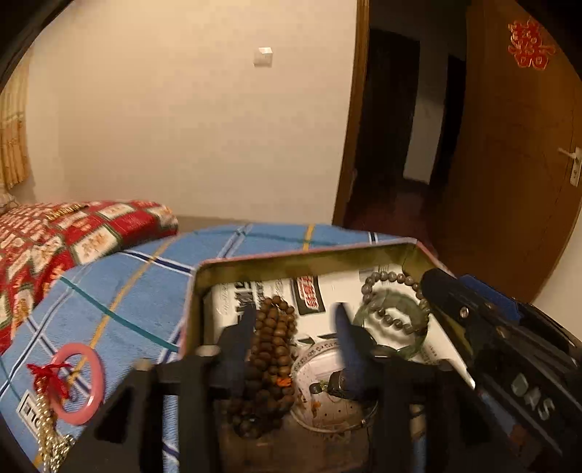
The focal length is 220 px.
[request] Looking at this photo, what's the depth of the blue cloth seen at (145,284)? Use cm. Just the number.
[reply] 18.5
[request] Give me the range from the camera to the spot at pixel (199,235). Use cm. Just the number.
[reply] 25.5
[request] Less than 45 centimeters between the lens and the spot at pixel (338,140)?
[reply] No
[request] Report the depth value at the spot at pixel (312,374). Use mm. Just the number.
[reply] 139
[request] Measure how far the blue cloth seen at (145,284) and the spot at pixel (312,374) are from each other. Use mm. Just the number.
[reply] 173
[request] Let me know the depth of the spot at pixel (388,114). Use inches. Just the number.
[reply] 84.1
